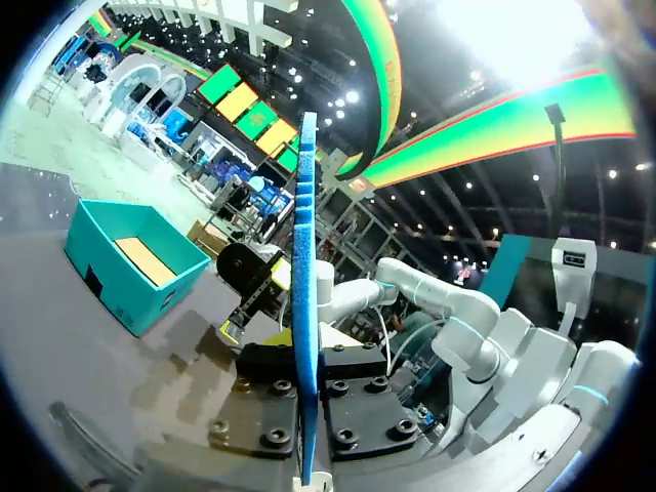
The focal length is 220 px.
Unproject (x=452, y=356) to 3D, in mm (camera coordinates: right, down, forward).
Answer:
(304, 256, 385)

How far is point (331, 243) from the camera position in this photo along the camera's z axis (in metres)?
2.418

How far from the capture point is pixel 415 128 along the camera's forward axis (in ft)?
15.515

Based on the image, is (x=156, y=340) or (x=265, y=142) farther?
(x=265, y=142)

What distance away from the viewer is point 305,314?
0.221 ft

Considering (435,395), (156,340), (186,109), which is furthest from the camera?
(186,109)

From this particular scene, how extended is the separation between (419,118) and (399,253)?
13.368ft

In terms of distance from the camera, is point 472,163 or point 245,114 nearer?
point 472,163

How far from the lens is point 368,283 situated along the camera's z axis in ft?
2.156

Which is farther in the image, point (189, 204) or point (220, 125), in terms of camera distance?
point (220, 125)

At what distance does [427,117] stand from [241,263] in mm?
5729

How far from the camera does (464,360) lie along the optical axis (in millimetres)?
367

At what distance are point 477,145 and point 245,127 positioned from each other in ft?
21.666

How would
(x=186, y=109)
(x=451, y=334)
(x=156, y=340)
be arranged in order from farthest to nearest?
(x=186, y=109) → (x=451, y=334) → (x=156, y=340)

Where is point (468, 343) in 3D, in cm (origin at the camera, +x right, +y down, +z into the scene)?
(33.1, 22.0, 36.5)

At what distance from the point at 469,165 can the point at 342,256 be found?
4.442 meters

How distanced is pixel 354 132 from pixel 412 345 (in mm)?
5810

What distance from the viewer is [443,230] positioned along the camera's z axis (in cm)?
678.6

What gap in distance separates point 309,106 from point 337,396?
7274 mm

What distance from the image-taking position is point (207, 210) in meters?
5.364

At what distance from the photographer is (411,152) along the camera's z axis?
4.682 m

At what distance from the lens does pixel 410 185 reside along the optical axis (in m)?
6.317

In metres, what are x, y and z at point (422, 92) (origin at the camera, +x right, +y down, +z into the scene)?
(2.348, -3.518, 3.672)
